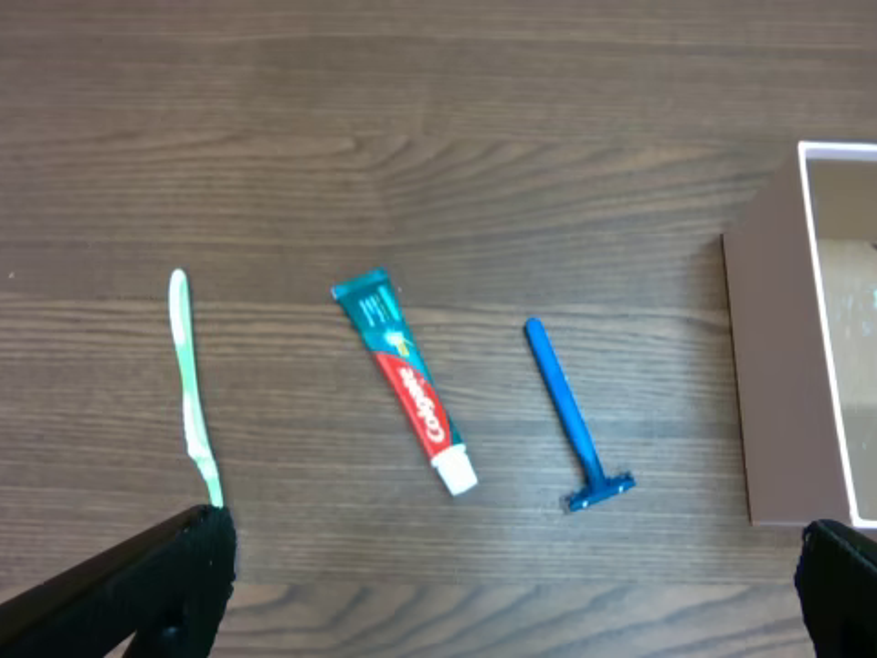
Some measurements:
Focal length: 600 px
Q1. In a vertically flipped version of this photo, is the blue razor @ x=603, y=487 on the left or right?
A1. right

Q2. If you extend the line from the green toothbrush @ x=179, y=293 through the toothpaste tube @ x=368, y=298 beyond the toothpaste tube @ x=368, y=298, does it keep heading left or right horizontally?
A2. right

Q3. Going straight to the blue razor @ x=603, y=487 from the green toothbrush @ x=179, y=293, does the wrist move toward the image's right or left side?
A3. right

Q4. Seen from the wrist camera, if a straight sideways move brings the gripper against the toothpaste tube @ x=368, y=298, which side of the toothpaste tube @ x=368, y=298, right or left, stays untouched?
A4. left

